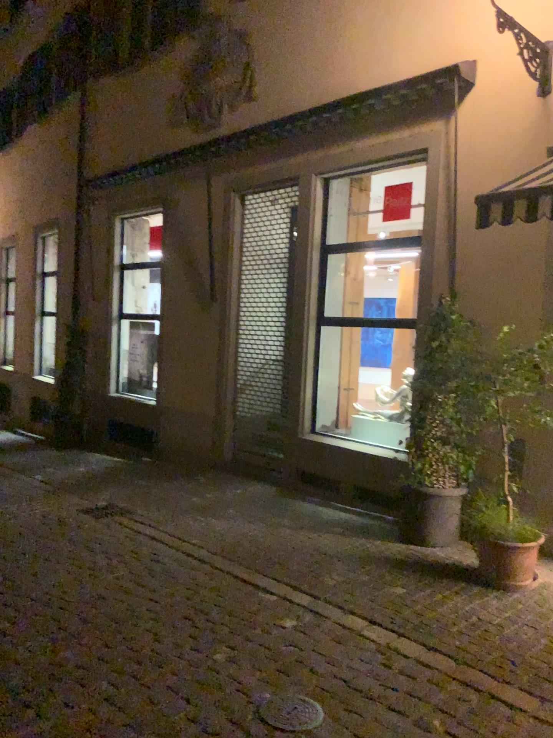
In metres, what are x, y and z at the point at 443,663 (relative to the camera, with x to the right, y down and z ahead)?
(0.92, 1.66, 3.38)

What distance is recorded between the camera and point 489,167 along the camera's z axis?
13.7ft

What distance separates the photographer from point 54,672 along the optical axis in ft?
10.2

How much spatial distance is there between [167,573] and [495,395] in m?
2.72

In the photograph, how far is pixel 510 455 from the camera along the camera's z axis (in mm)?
4535

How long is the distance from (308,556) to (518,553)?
156cm

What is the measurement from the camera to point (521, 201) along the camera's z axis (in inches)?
155

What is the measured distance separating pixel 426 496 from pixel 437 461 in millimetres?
427

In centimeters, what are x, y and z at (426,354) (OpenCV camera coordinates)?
(115, -5, 470)

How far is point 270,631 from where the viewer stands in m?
3.69

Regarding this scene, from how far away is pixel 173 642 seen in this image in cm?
349

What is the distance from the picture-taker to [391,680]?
126 inches

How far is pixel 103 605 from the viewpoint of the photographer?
3.93 metres

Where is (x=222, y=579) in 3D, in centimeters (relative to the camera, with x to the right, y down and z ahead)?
(-39, 158, 445)

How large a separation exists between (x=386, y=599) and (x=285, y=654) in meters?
1.02

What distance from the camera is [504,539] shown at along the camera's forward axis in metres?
4.20
